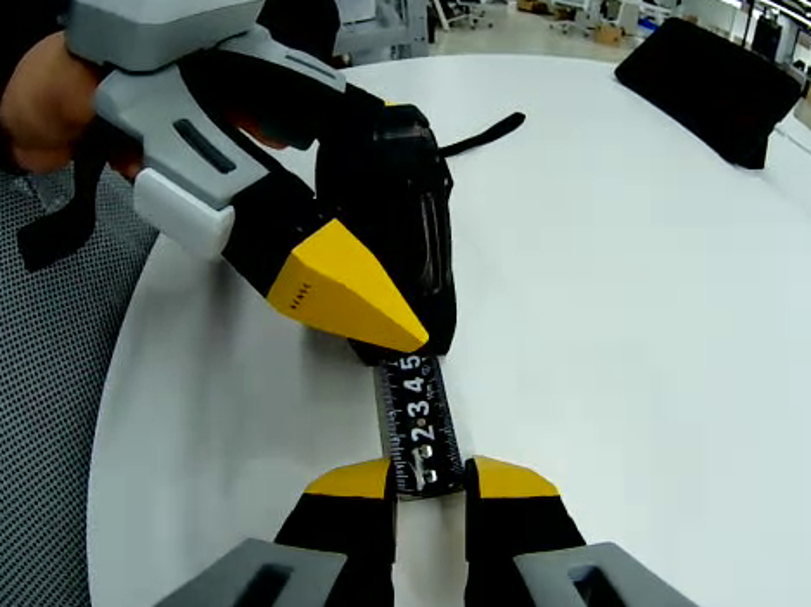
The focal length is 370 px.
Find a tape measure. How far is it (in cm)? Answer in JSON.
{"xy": [415, 419], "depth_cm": 11.5}
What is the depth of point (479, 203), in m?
0.22
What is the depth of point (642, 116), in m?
0.31
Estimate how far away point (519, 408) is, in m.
0.14
